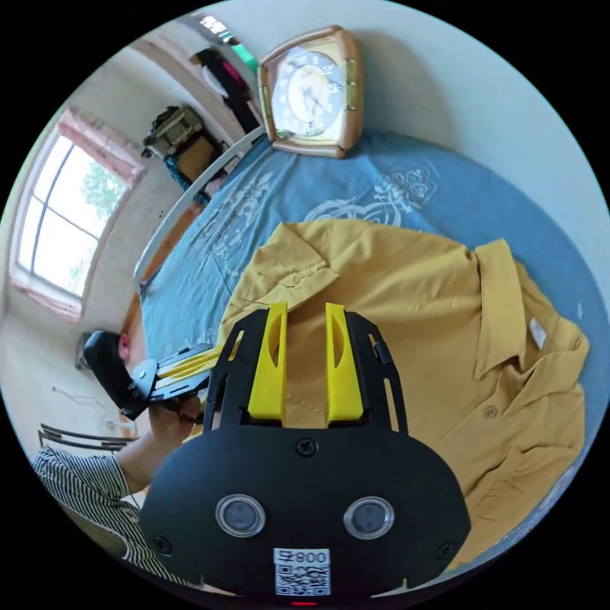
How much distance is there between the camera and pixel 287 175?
0.404 metres

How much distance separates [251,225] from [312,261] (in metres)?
0.231

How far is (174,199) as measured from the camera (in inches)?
69.14

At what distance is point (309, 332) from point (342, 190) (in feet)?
0.955

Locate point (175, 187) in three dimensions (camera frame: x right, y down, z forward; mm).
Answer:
(-1760, -1657, 1648)

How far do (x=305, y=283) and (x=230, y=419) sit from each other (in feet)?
0.679

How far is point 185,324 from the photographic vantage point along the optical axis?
409mm

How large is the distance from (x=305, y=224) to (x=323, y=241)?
6.0cm

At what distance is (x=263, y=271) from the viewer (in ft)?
0.986

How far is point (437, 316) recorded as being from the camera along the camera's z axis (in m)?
0.178

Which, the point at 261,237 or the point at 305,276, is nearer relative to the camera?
the point at 305,276

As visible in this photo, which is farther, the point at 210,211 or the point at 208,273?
the point at 210,211

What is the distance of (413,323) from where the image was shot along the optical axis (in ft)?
0.622

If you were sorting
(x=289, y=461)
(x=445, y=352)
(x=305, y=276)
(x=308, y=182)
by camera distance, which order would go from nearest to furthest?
(x=289, y=461)
(x=445, y=352)
(x=305, y=276)
(x=308, y=182)

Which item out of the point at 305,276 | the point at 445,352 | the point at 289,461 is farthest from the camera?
the point at 305,276

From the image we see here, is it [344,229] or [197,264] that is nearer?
[344,229]

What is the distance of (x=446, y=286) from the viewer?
17.6 cm

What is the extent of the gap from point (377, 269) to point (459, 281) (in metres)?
0.109

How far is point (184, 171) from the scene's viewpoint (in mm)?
1196

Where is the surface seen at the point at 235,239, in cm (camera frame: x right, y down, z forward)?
(-18.3, -18.3, 41.3)

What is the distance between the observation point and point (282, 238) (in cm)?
30.3

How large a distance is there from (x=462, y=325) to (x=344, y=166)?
0.404 m

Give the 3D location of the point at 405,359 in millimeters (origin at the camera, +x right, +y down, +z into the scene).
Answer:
(117, 58, 189)
